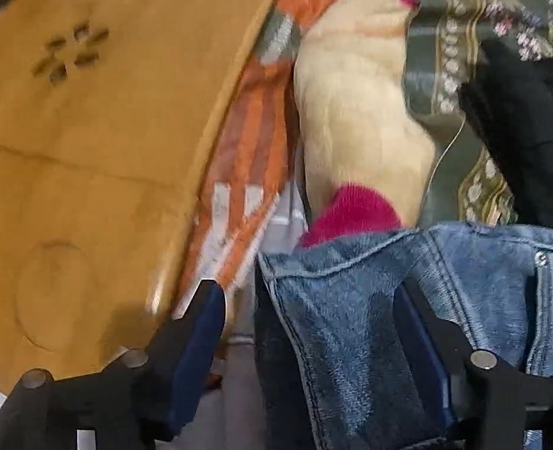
Prompt: Could you figure out which of the wooden tray seen at column 71, row 123 and the surface at column 363, row 207 is farther away?
Response: the wooden tray seen at column 71, row 123

Prompt: ok so the surface at column 379, row 261 and the surface at column 109, row 227, which one is further away from the camera in this shot
Response: the surface at column 109, row 227

Prompt: Tell me how far it is between the surface at column 109, row 227 and the wooden tray seen at column 71, row 123. Roughly is fine. Write numbers in words.
Response: nine centimetres

Prompt: Which lies at a shorter distance from the camera: the surface at column 73, row 417 or the surface at column 420, row 194?
Response: the surface at column 73, row 417

Prompt: 20 centimetres — is the surface at column 470, row 263 closer than that to the camera? Write 1 for yes and 0 for no.
Response: 1

Prompt: From the viewpoint of this shot, is the surface at column 17, row 129 under 50 centimetres away? Write 1 for yes and 0 for no.
Response: 1

Prompt: Can you measure the surface at column 420, row 194 to the surface at column 379, row 261? Roughly is fine. Write numbers in words.
Response: five centimetres

